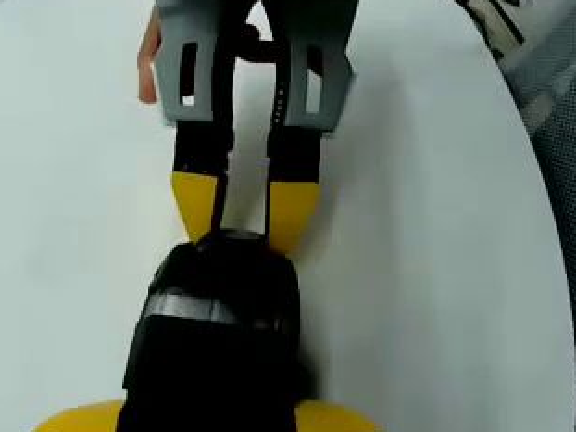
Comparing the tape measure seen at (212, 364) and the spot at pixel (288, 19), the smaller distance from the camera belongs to the tape measure seen at (212, 364).
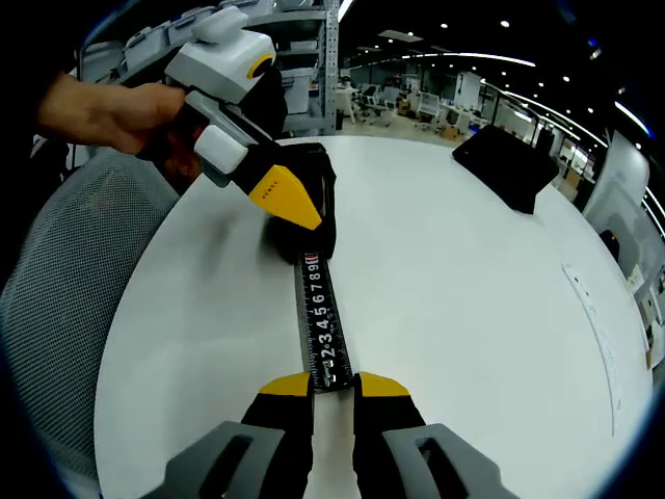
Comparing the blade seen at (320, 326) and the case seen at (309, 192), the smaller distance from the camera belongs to the blade.
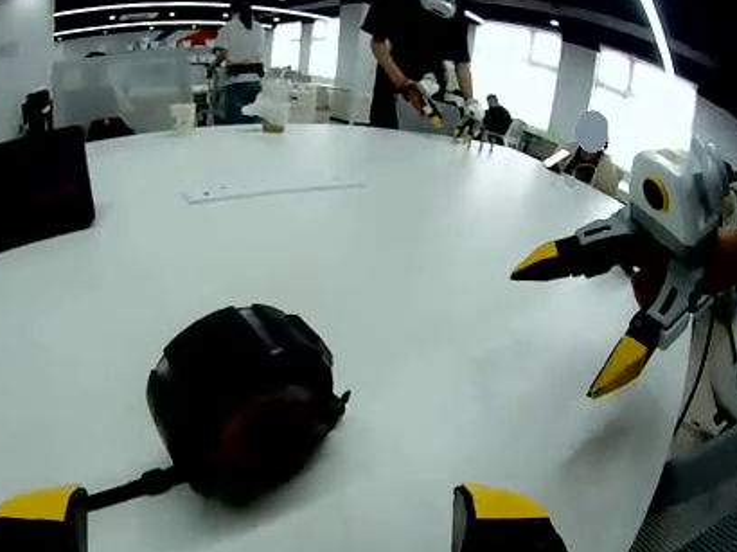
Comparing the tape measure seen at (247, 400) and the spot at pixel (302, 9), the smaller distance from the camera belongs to the tape measure seen at (247, 400).
